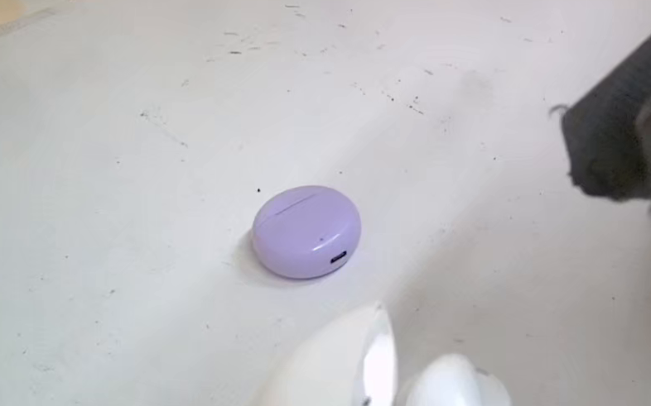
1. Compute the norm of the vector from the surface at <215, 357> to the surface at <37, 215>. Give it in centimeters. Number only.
14.5
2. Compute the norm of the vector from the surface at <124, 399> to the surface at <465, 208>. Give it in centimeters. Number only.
16.8
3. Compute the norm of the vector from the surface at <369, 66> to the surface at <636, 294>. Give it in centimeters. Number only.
26.0
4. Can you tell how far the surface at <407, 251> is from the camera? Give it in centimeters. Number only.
26.5
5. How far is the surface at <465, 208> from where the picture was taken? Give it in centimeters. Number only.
28.2
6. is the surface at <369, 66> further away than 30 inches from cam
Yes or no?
No
